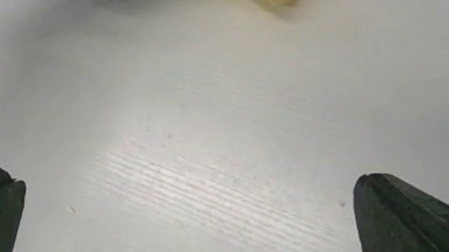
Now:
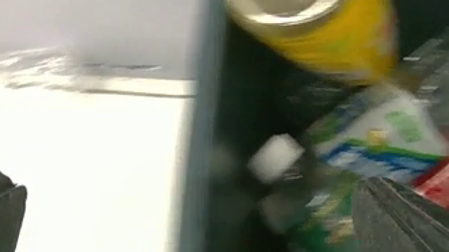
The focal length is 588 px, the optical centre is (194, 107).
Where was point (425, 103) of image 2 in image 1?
out of view
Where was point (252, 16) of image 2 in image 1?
out of view
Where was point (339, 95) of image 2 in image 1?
out of view
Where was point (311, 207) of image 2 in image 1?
out of view
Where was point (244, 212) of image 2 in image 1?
out of view
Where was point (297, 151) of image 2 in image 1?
out of view
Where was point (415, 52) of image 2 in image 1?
out of view
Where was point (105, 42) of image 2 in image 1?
out of view
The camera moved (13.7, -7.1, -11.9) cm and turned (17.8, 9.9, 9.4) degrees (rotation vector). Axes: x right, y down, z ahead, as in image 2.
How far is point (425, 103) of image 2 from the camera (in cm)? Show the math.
In image 1: out of view, so can't triangulate
Depth ≈ 38.6 cm
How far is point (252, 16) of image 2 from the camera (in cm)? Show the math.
In image 1: out of view, so can't triangulate
Depth ≈ 28.2 cm
